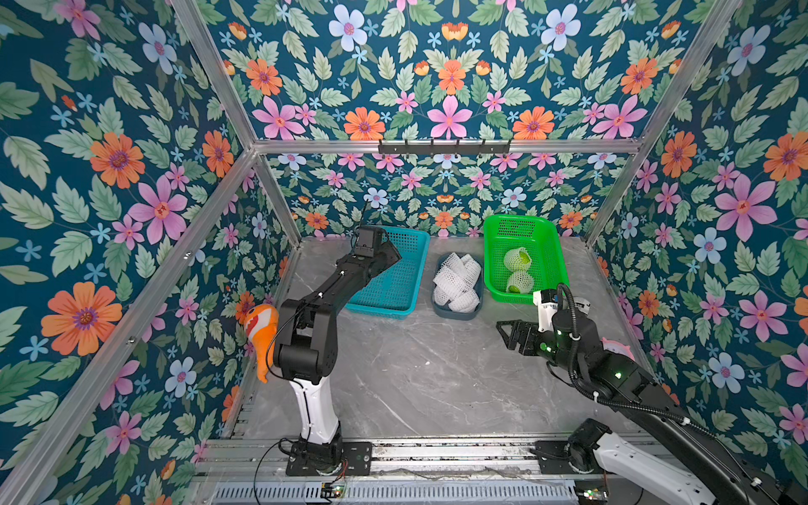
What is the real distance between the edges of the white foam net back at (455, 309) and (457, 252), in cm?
19.9
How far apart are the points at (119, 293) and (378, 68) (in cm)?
74.7
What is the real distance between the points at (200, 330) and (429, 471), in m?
0.663
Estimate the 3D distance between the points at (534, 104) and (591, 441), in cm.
85.1
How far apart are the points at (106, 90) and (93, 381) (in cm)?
50.6
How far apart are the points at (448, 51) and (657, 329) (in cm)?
97.8
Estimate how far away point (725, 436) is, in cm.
71.4
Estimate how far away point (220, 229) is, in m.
0.837
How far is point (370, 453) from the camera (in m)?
0.756
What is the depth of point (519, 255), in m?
1.060
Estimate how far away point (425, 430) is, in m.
0.800
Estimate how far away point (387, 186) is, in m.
1.082
